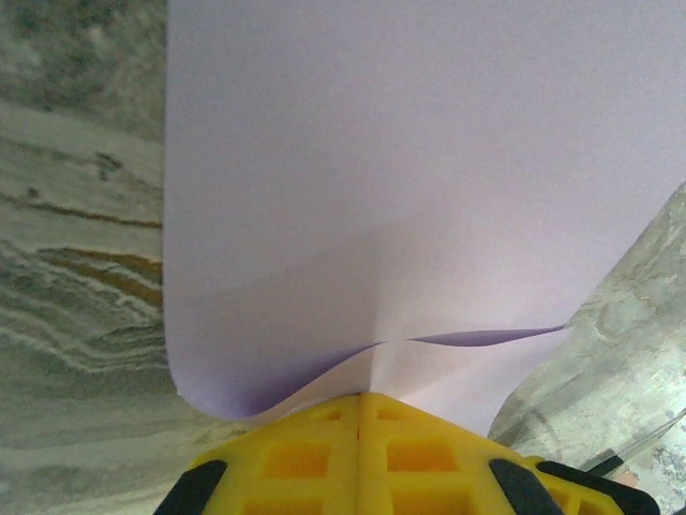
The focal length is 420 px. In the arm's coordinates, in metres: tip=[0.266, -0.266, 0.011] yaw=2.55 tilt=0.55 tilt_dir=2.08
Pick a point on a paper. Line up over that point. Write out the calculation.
Paper: pixel (393, 171)
Spot straight below the gripper: (352, 412)
Gap right in the picture: about 0.006 m
Gap up in the picture: about 0.059 m
Picture right, in the arm's axes = (cos(yaw), sin(yaw)) = (cos(2.55), sin(2.55)) = (-0.830, 0.558)
Picture up, in the arm's axes = (-sin(yaw), cos(yaw)) = (-0.558, -0.830)
Move = gap right * picture right + gap up * picture up = 0.006 * (-0.830, 0.558) + 0.059 * (-0.558, -0.830) = (-0.038, -0.046) m
New position = tip + move = (0.266, -0.266) + (-0.038, -0.046) = (0.228, -0.312) m
Length of the move = sqrt((-0.038)^2 + (-0.046)^2) = 0.060 m
Lined up to begin with (within 0.02 m)? 0.060 >= 0.02, so no
